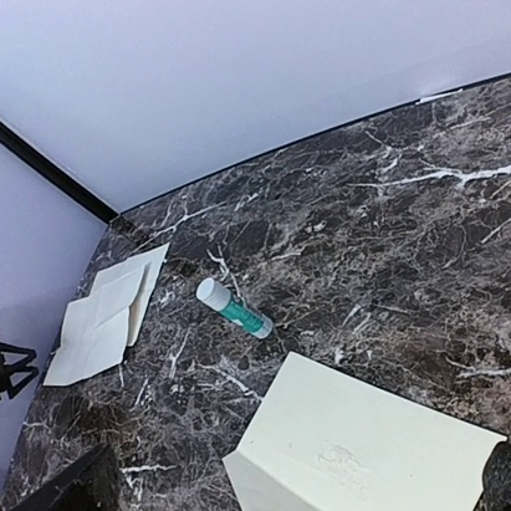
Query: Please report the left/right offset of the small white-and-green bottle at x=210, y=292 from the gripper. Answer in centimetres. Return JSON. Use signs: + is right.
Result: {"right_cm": -8.3}
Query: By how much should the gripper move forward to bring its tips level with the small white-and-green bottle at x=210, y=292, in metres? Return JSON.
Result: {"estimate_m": 0.269}
